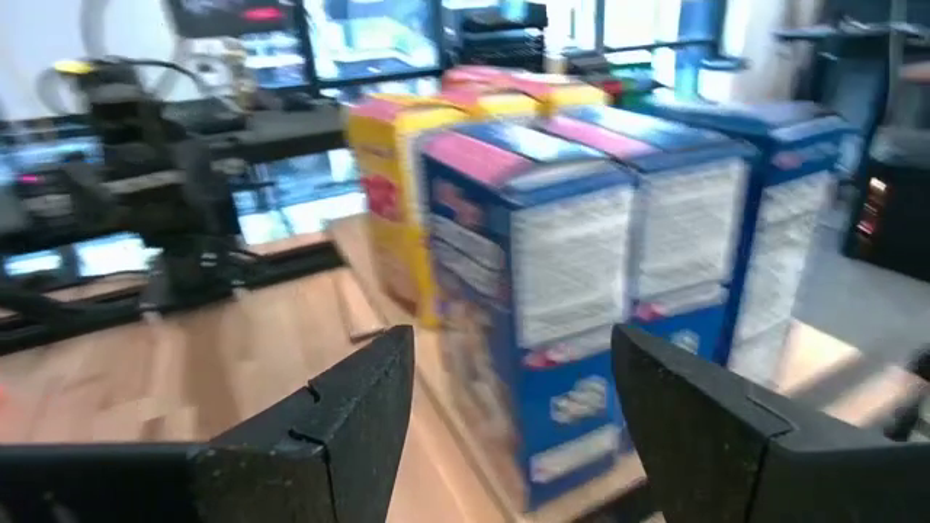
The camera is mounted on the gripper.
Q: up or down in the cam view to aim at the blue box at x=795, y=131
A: up
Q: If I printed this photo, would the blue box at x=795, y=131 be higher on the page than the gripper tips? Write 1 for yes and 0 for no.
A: 1
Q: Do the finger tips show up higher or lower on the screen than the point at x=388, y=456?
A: higher
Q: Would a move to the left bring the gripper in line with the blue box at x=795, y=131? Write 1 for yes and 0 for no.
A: 0
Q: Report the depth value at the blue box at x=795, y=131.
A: 15.8 cm
